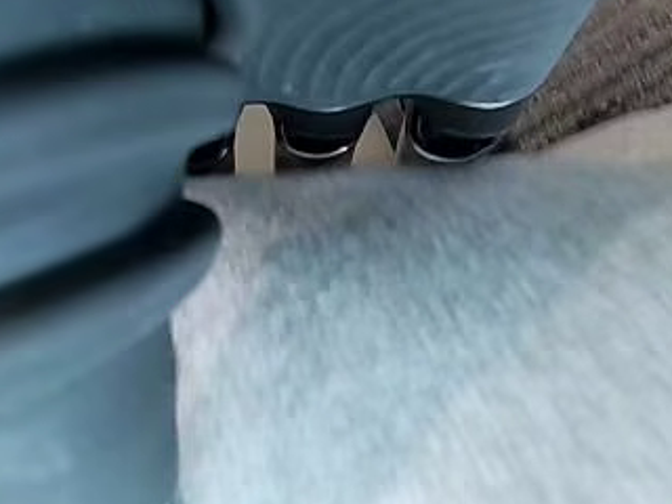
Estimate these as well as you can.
What's the length of the vector from point (152, 313) to the cloth near (597, 484) in inches? Format: JSON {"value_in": 2.7}
Looking at this photo, what's the depth of point (427, 458) in inches? Format: JSON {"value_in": 3.8}
What is the true 3D distance from point (349, 469) to point (381, 456) in inches? Format: JSON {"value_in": 0.2}
How much distance separates the camera from the cloth near (597, 484) in inches? Format: JSON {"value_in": 3.6}
